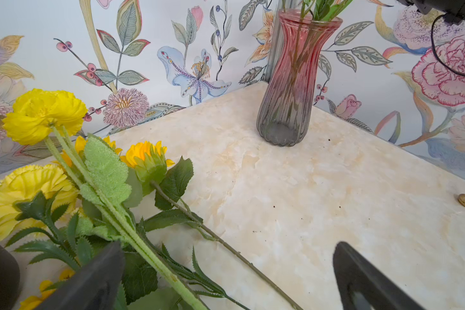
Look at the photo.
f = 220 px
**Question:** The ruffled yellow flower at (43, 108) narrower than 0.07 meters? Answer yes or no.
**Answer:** yes

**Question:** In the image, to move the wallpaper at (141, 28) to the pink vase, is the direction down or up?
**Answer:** down

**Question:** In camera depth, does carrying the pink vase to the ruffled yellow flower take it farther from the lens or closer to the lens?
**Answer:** closer

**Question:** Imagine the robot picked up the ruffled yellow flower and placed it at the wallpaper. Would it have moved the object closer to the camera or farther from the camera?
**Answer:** farther

